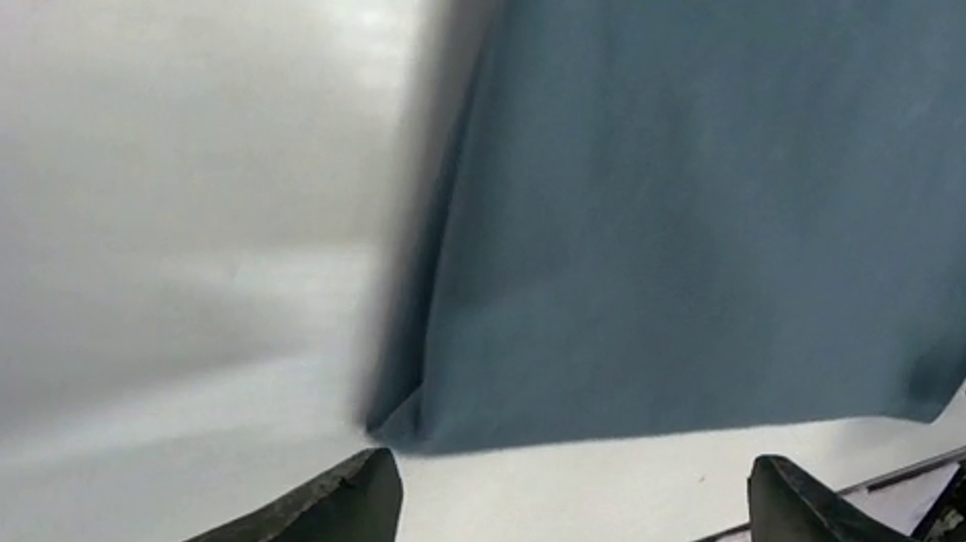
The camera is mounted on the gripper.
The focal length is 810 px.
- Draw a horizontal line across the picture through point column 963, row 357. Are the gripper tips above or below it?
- The gripper tips appear below point column 963, row 357 in the picture.
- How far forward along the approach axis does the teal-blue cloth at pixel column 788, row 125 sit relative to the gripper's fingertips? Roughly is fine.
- 9 cm from the fingertips.
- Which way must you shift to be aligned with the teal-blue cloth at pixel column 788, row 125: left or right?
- right
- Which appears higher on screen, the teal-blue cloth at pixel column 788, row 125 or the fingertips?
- In the camera image, the teal-blue cloth at pixel column 788, row 125 appears higher than the fingertips.
